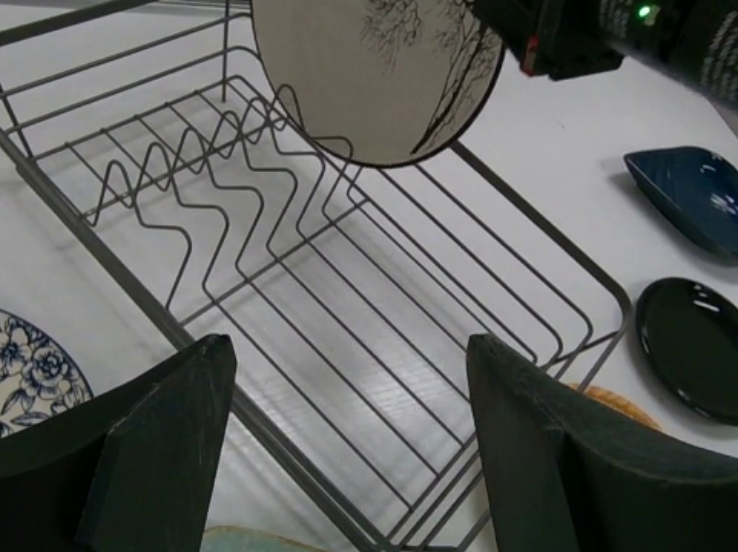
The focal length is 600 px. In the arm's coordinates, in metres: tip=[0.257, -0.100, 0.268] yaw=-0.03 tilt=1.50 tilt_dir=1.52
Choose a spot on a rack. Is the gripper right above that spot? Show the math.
Rack: pixel (306, 285)
Spot straight below the gripper: (236, 539)
Gap right in the image ≈ 0.031 m
Gap up in the image ≈ 0.185 m
Image right, in the arm's axes = (cos(yaw), sin(yaw)) = (cos(-0.03), sin(-0.03)) = (1.000, -0.030)
Image up, in the arm's axes = (-sin(yaw), cos(yaw)) = (0.030, 1.000)
Move = gap right × image right + gap up × image up = 0.031 × (1.000, -0.030) + 0.185 × (0.030, 1.000) = (0.037, 0.184) m
Target = tip + move = (0.257, -0.100) + (0.037, 0.184) = (0.294, 0.084) m
Distance to move = √(0.037² + 0.184²) = 0.188 m
Lined up (within 0.02 m)? 0.188 ≥ 0.02, so no
